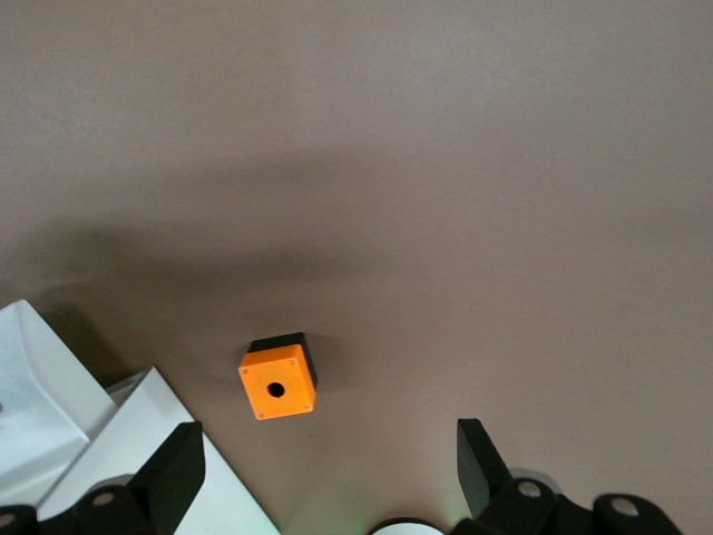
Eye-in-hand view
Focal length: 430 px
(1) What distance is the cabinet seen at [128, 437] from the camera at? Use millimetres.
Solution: 479 mm
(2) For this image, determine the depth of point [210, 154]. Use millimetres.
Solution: 478 mm
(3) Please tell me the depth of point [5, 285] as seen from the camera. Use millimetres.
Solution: 537 mm
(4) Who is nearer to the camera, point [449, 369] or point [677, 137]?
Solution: point [677, 137]
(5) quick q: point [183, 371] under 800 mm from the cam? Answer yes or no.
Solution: yes
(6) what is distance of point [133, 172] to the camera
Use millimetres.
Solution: 487 mm
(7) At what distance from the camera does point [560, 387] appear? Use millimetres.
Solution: 571 mm
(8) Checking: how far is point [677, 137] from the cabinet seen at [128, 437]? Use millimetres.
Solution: 685 mm
